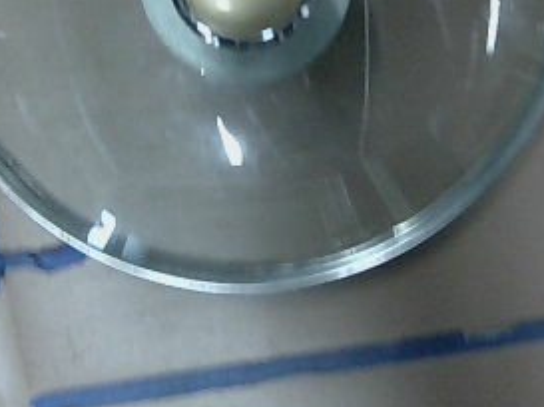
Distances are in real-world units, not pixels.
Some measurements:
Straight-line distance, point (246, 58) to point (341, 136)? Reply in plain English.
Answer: Just about 0.069 m.
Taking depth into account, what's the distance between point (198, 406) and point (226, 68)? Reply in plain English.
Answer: I'd say 0.145 m.
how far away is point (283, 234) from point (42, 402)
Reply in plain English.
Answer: 0.116 m
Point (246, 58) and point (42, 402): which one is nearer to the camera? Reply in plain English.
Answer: Point (246, 58) is nearer the lens.
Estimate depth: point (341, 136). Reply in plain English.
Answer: 0.345 m from the camera.
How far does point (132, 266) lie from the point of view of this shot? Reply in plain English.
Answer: Roughly 0.352 m from the viewpoint.
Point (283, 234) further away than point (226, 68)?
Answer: Yep
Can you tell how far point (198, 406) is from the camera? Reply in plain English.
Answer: Around 0.373 m.
